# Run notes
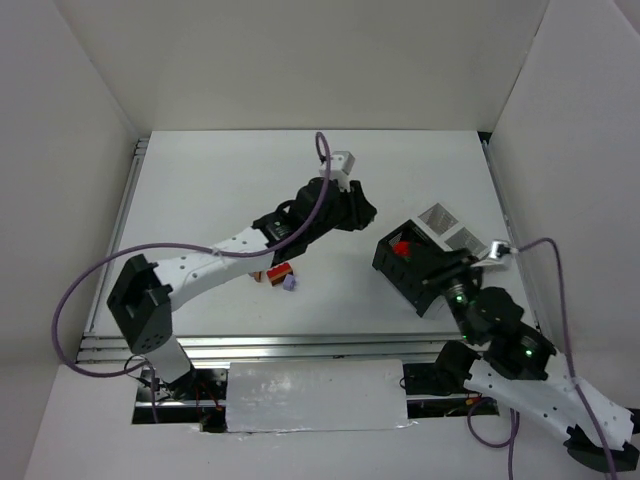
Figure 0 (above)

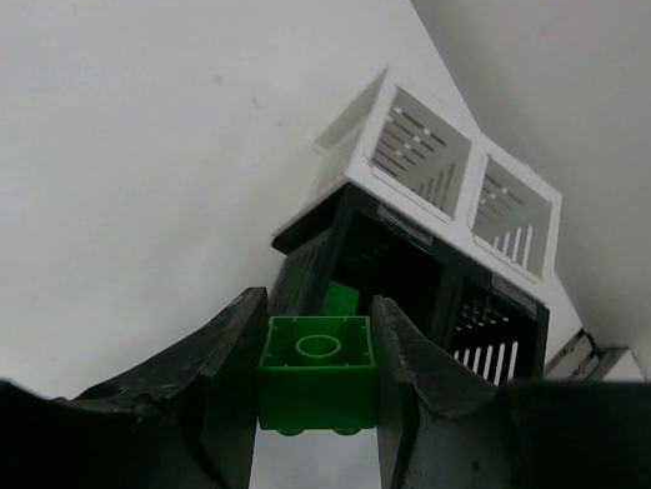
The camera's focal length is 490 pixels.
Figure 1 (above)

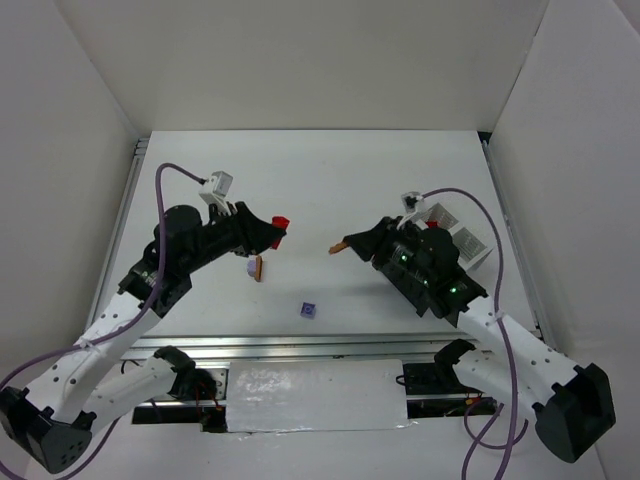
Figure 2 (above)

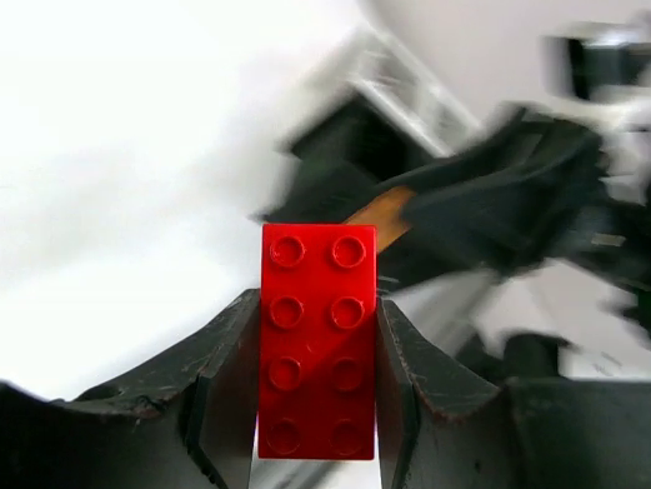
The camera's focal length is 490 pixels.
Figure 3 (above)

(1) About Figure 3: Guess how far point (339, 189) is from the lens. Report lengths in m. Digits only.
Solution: 0.439
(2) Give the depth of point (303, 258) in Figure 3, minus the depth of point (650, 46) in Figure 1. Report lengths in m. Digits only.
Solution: -0.329
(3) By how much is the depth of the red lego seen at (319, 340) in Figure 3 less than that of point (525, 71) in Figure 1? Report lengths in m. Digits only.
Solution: 0.439
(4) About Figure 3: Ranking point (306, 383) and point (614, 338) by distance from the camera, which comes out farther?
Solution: point (614, 338)
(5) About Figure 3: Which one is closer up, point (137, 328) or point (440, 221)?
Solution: point (440, 221)
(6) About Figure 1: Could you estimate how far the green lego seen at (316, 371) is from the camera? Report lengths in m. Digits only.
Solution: 0.124
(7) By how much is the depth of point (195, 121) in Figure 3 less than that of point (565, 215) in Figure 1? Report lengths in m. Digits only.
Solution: 0.100
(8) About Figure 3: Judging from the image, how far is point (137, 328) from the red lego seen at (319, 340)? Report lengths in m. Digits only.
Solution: 0.310
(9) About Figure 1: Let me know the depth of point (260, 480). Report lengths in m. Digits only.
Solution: 0.357
